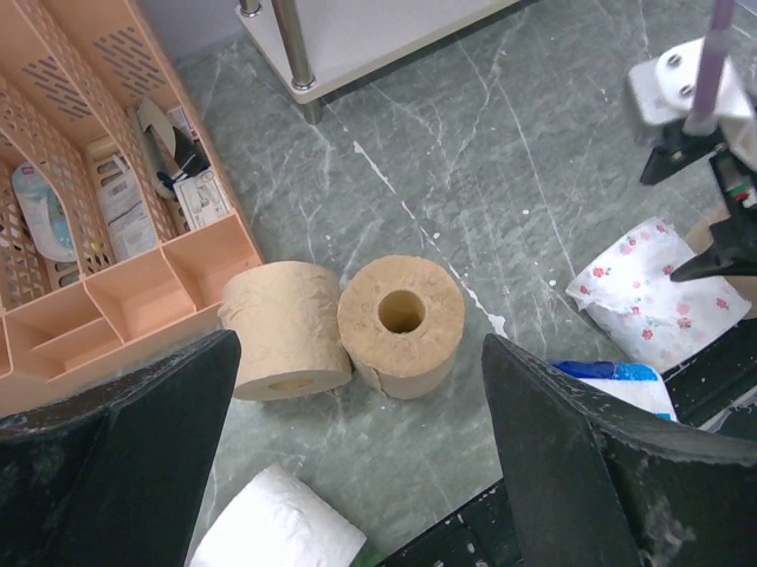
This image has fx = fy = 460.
To move the pink-print paper towel roll near 660,319 farther from the middle of the picture, which way would it have to go, left or right? right
To tap the pink-print paper towel roll near 660,319 on the edge nearest to the gripper, which edge should the gripper aim for, left or right as seen by the camera? left
Picture a shutter sliding down over the image from the top. Which gets covered first: the plain white roll near 277,525 or the pink-print paper towel roll near 660,319? the pink-print paper towel roll
Tapping the tan roll near 400,318 on its right side as the camera sees it: will that move the tan roll near 400,318 away from the plain white roll near 277,525? no
Would shifting the tan roll near 400,318 to the left, in the camera's view, reduce its clearance from the plain white roll near 277,525? yes
If the image is covered over from the top downward, is the plain white roll near 277,525 hidden before the tan roll near 400,318? no
